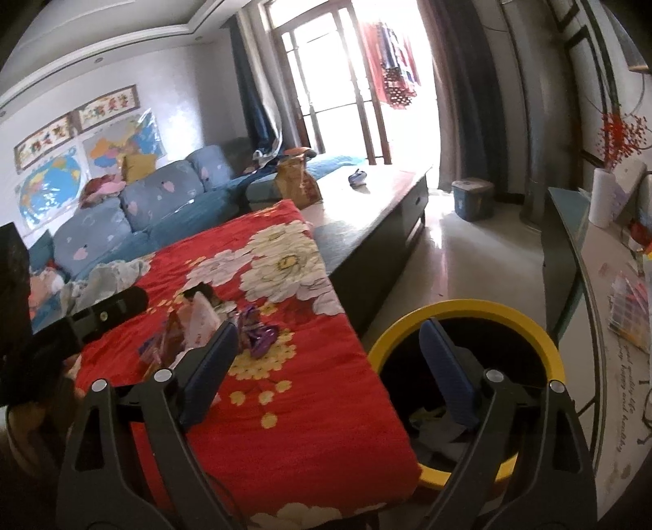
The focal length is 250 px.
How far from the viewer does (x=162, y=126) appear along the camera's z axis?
7.610 feet

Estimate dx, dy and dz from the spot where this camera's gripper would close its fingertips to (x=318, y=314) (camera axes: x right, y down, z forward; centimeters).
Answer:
(-1.0, 3.2, 17.9)

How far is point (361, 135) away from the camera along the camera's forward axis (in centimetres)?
238.7

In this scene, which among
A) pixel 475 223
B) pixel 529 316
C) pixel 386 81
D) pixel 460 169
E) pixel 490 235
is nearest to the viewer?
pixel 529 316

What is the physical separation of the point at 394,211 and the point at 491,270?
2.075 feet

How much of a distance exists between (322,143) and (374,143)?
65.0 cm

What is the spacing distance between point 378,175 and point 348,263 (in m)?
0.929

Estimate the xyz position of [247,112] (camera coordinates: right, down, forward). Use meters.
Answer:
(-0.901, -1.703, 2.466)

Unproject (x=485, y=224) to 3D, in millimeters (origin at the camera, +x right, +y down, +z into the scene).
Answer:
(1117, -243, 1484)

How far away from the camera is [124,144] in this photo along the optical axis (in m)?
1.982

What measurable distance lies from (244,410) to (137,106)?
345.5cm

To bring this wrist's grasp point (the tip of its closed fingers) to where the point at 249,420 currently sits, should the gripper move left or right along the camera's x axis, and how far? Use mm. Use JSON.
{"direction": "left", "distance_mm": 74}

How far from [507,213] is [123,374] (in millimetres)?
2183

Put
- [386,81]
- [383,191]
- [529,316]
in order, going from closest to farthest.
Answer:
[529,316] < [383,191] < [386,81]

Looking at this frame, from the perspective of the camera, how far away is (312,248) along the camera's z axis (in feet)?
1.519

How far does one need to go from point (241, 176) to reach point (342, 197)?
188.3 cm

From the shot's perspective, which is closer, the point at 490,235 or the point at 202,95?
the point at 490,235

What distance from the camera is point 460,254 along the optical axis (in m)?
1.286

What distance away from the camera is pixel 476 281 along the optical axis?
1075mm

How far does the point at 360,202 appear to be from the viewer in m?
1.094

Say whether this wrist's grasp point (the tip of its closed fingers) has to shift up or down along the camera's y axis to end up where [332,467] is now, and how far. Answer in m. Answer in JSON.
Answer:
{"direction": "down", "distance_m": 0.123}

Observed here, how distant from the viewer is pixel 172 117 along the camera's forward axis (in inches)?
94.21

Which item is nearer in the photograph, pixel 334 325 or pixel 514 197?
pixel 334 325

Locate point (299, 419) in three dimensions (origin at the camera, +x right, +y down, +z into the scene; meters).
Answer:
(-0.023, 0.142, 0.189)

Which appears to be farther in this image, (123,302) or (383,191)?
(383,191)

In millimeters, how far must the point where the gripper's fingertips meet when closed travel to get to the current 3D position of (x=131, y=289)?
134

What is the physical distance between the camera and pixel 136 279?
1.818 ft
